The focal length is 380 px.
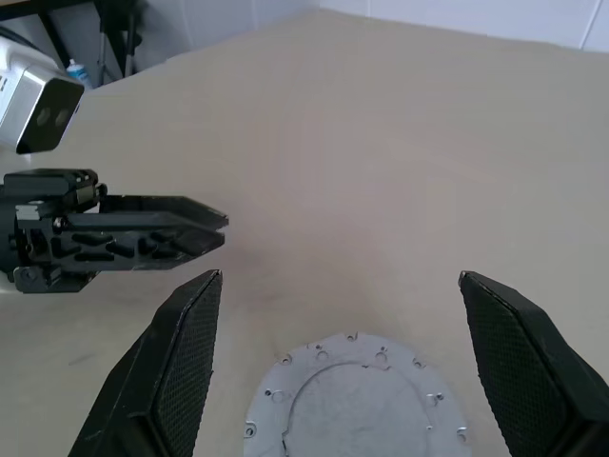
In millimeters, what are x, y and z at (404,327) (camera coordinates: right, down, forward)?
(59, 56, 208)

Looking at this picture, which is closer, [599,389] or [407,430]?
[599,389]

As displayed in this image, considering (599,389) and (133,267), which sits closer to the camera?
(599,389)

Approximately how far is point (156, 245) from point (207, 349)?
0.116 m

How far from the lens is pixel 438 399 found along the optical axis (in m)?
0.174

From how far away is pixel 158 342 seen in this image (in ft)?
0.234

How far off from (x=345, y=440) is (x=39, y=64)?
8.59 inches

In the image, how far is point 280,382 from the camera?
0.188 meters

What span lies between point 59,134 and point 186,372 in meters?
0.174

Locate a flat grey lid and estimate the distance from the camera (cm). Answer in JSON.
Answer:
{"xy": [357, 400], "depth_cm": 17.8}

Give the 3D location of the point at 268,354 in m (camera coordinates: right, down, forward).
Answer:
(-0.016, 0.068, 0.202)

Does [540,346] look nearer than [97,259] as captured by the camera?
Yes

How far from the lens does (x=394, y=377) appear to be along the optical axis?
18.5 cm

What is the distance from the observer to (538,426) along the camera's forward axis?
6.8 cm

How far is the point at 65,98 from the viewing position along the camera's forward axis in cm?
18.3

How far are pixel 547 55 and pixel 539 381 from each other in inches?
22.95

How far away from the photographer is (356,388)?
0.600ft

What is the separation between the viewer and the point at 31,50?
0.172 meters
